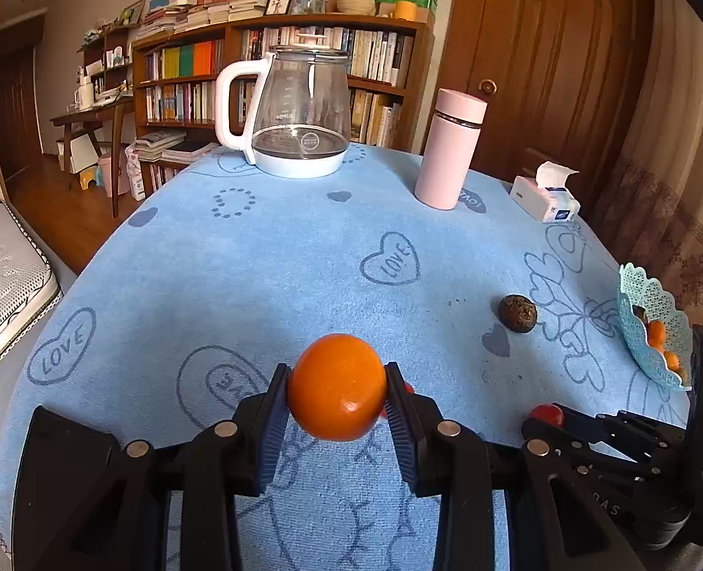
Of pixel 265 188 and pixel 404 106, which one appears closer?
pixel 265 188

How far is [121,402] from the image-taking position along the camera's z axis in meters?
0.14

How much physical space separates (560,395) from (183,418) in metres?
0.29

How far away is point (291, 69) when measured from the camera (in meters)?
0.31

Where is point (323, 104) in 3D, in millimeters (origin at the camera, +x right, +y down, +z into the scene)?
(-36, -244, 356)

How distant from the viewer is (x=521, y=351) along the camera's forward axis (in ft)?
0.78

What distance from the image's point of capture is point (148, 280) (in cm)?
21.6

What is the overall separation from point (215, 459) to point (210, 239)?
246 mm

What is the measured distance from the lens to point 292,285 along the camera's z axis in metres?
0.25

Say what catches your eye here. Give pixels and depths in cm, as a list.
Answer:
- orange (337,387): 9.7 cm
- flask (449,150): 34.4 cm
- kettle (300,116): 35.3 cm

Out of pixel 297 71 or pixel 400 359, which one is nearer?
pixel 400 359

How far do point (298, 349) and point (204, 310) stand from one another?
8.0cm

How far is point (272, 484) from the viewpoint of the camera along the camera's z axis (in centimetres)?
13.4

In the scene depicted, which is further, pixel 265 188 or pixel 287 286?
pixel 265 188

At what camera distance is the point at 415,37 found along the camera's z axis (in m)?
0.78

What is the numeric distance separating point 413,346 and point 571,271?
301mm

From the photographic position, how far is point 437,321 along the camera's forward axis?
248 millimetres

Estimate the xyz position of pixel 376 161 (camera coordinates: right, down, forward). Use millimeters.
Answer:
(43, -207, 477)
